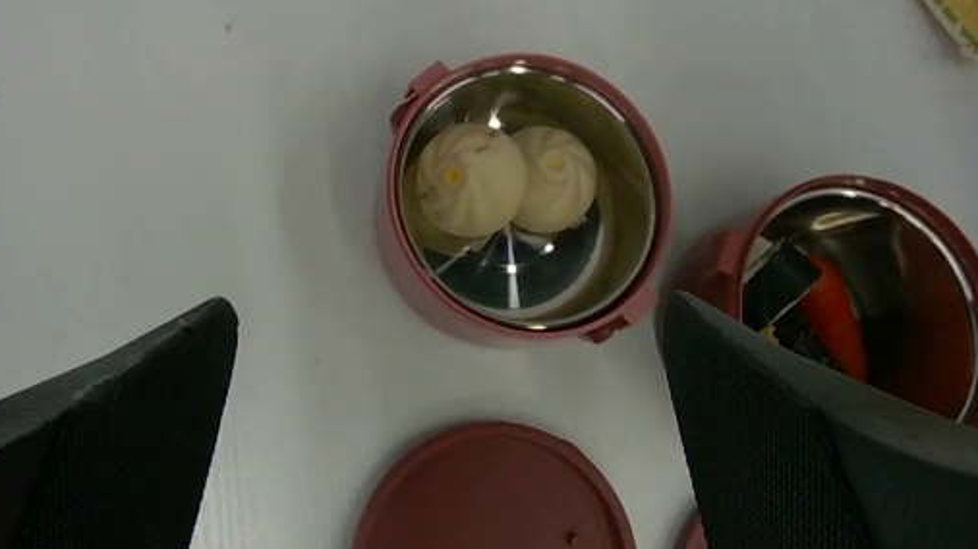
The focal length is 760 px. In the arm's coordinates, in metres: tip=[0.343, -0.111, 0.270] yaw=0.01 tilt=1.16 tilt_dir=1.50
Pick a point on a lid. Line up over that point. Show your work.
Lid: at (491, 544)
Spot straight below the gripper: (363, 388)
Offset right in the picture ≈ 0.067 m
Offset up in the picture ≈ -0.078 m
Picture right, in the arm's axes = (cos(yaw), sin(yaw)) = (cos(0.01), sin(0.01)) = (1.000, 0.010)
Picture up, in the arm's axes = (-sin(yaw), cos(yaw)) = (-0.010, 1.000)
Move = offset right × picture right + offset up × picture up = 0.067 × (1.000, 0.010) + (-0.078) × (-0.010, 1.000) = (0.068, -0.077) m
Goal = tip + move = (0.343, -0.111) + (0.068, -0.077) = (0.411, -0.188) m
Distance to move = √(0.068² + (-0.077)²) = 0.103 m
Lined up before the move (within 0.02 m)? 0.103 ≥ 0.02, so no
